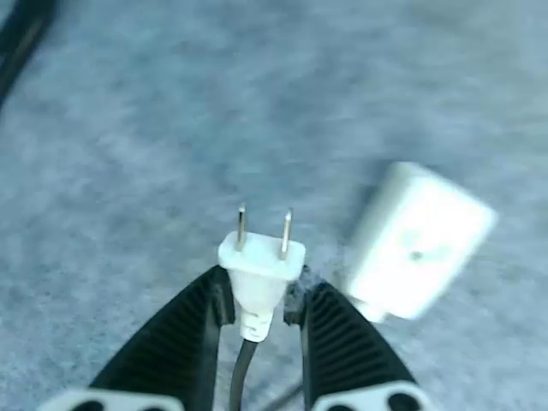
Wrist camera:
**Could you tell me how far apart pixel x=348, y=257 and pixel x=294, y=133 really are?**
5.3cm

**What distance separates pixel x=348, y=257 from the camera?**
15.1cm

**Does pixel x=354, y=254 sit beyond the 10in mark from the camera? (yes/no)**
no

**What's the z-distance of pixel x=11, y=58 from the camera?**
11.9cm

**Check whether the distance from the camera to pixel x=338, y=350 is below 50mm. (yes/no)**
no

